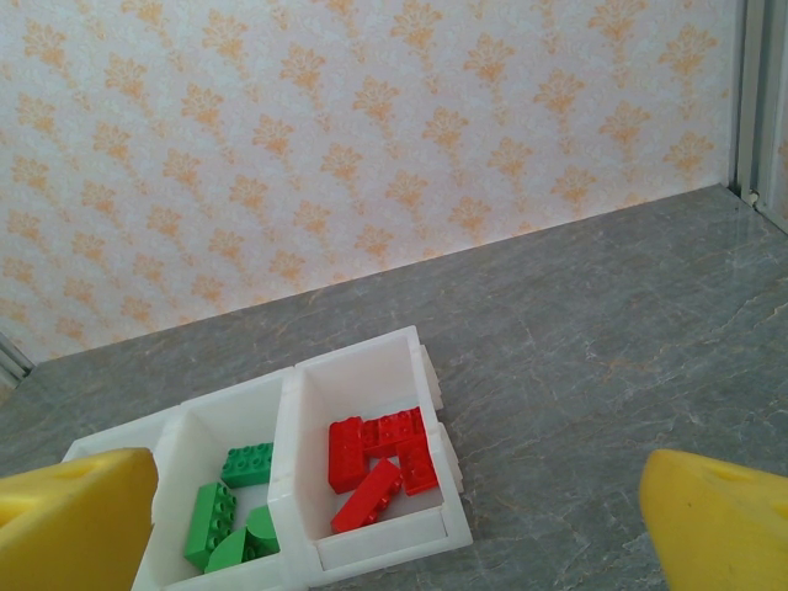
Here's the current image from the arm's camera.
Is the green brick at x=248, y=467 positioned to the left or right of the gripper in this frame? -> Left
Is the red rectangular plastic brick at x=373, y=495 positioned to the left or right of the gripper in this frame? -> Left
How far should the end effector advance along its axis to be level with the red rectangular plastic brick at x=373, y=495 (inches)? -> About 7.6 inches
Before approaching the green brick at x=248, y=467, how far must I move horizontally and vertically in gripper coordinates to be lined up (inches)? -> 5.6 inches to the left / 10.6 inches down
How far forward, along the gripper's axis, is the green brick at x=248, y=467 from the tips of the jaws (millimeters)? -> About 262 millimeters
